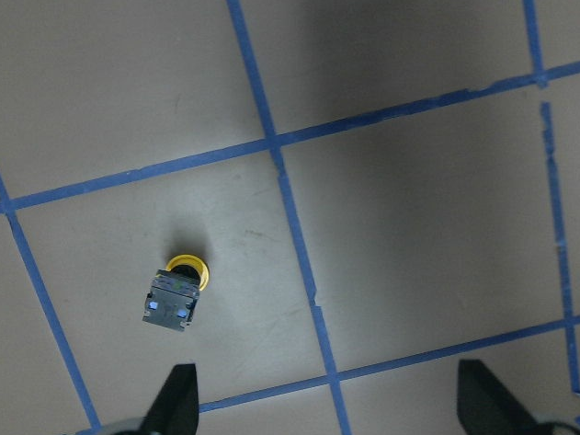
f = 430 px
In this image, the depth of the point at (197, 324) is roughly 409 millimetres.
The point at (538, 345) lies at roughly 429 millimetres from the camera.
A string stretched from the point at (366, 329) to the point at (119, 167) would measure 274 millimetres.
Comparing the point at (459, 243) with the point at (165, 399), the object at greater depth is the point at (459, 243).
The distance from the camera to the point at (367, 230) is 394 millimetres.
